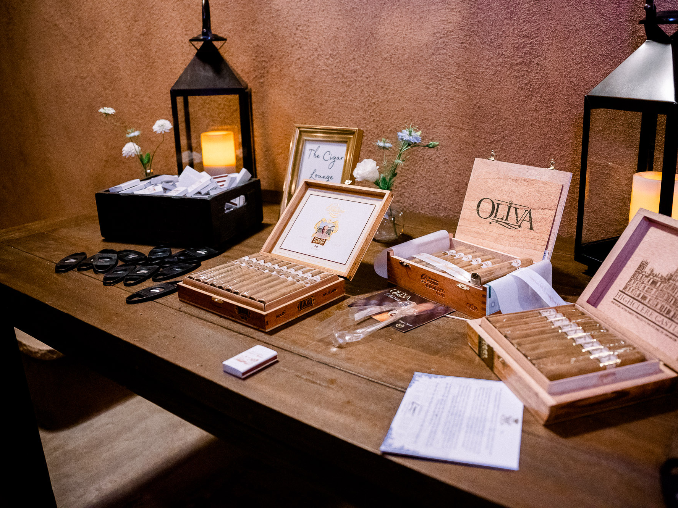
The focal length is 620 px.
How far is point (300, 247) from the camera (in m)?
1.029
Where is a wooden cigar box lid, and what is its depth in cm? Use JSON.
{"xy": [667, 284], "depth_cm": 75.5}
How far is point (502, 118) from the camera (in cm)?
120.0
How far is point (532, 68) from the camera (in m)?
1.144
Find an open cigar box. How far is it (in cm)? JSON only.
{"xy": [620, 322], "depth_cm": 77.7}
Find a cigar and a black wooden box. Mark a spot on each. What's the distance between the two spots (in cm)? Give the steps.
Cigar: pixel (588, 365), depth ≈ 67.3 cm
Black wooden box: pixel (180, 216), depth ≈ 114.2 cm
Difference across the image ≈ 65.0 cm
Depth difference = 114.2 - 67.3 = 46.9 cm
Total distance = √(difference across the image² + depth difference²) = √(65.0² + 46.9²) = 80.2 cm
